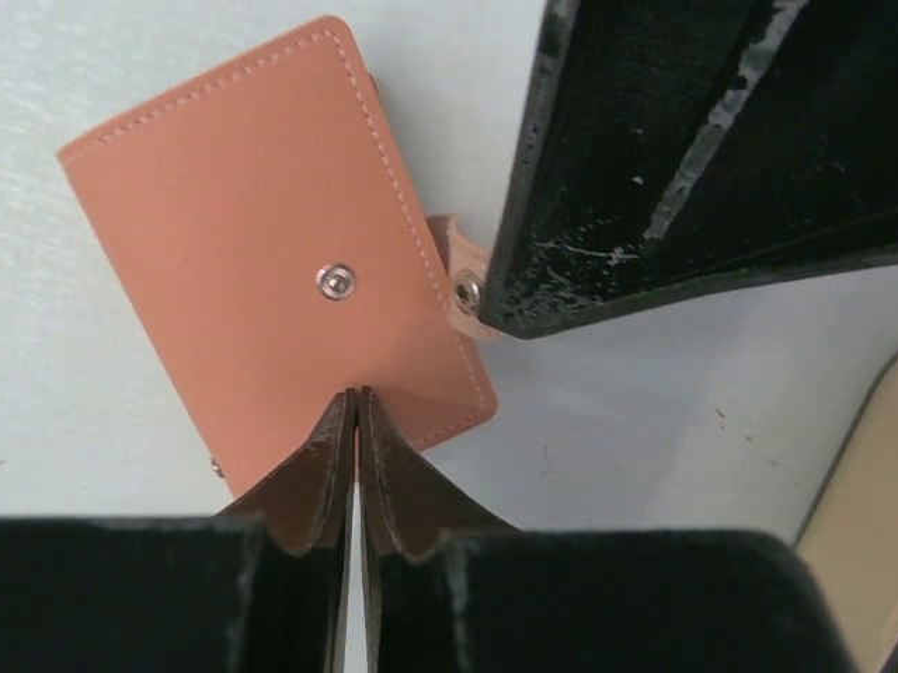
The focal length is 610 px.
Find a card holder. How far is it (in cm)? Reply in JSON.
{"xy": [253, 267], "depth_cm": 13.3}
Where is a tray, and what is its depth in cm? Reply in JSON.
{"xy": [884, 491], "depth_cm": 18.7}
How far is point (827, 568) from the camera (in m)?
0.201
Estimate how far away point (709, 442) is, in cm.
20.3
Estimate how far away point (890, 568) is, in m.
0.180
